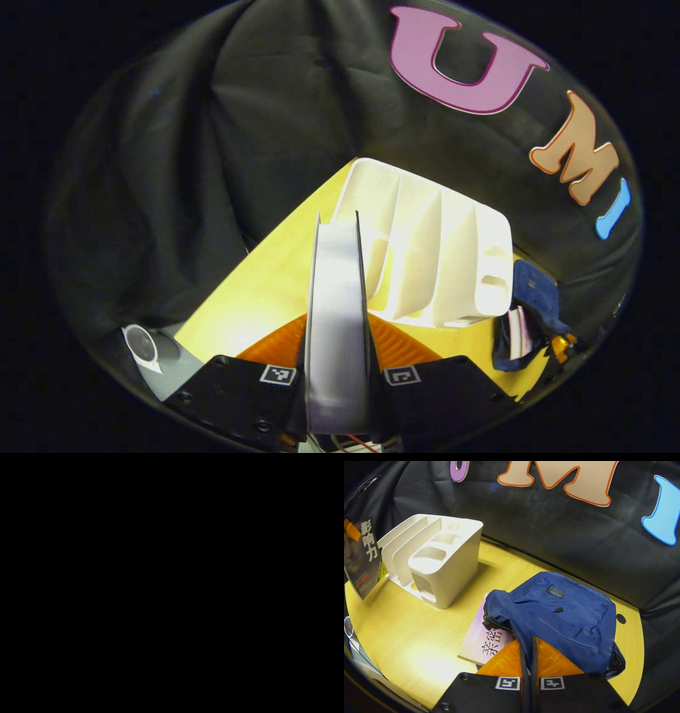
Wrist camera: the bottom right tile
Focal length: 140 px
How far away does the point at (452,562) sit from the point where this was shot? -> 26.7 centimetres
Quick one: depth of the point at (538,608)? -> 31.8 centimetres
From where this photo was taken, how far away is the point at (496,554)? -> 52.3 centimetres
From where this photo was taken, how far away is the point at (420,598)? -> 29.3 centimetres
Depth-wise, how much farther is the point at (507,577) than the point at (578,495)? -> 18.1 centimetres
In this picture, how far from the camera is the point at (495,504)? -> 40.0 centimetres
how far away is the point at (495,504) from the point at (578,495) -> 27.8 centimetres
